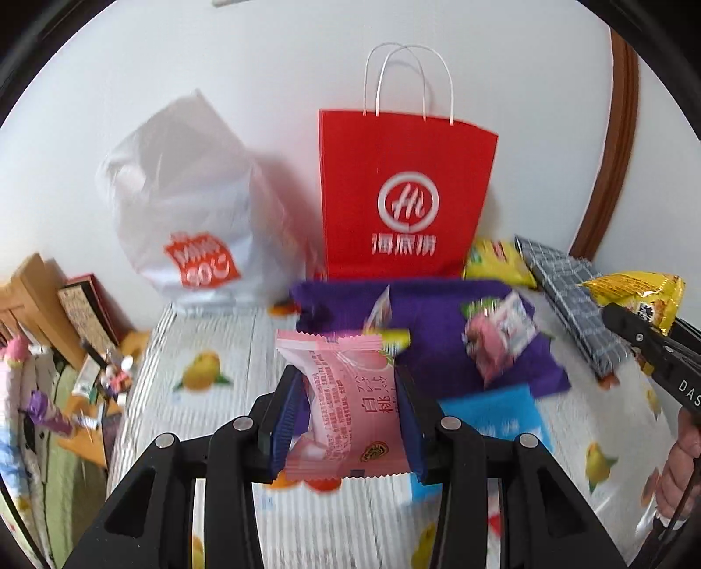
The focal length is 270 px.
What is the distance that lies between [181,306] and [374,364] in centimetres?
36.9

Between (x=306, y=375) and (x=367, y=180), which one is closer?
(x=306, y=375)

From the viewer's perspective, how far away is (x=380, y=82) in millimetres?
290

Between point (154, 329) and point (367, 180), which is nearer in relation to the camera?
point (367, 180)

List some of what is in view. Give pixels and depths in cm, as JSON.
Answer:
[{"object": "red paper bag", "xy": [405, 196], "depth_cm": 32.5}, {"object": "white plastic bag", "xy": [187, 209], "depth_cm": 24.3}, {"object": "pink snack packet", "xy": [346, 407], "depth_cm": 9.7}, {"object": "purple towel", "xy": [439, 314], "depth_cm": 38.5}]

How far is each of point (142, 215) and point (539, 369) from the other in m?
0.53

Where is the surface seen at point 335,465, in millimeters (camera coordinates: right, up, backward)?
(-4, -62, -90)

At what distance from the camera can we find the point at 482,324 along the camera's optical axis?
0.29 meters

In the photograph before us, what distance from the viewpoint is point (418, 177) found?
30.6cm

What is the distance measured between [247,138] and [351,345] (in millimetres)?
372

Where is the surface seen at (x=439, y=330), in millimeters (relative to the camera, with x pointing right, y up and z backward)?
(133, -37, -364)

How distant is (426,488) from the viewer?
0.17 meters

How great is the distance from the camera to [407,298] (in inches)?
15.83

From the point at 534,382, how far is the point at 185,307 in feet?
1.63

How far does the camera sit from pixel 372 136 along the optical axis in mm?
267

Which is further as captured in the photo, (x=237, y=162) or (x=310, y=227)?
(x=310, y=227)

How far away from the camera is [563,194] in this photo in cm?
43.4

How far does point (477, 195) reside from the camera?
31.9cm
